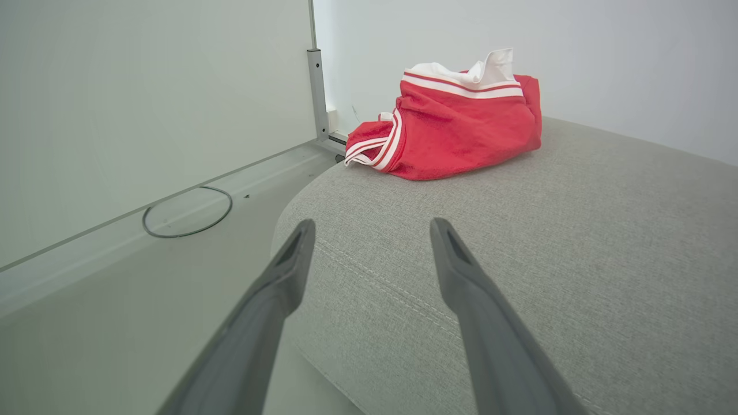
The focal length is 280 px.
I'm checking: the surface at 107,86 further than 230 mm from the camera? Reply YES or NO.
YES
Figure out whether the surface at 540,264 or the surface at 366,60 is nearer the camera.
the surface at 540,264
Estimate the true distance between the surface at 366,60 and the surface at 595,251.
889 mm
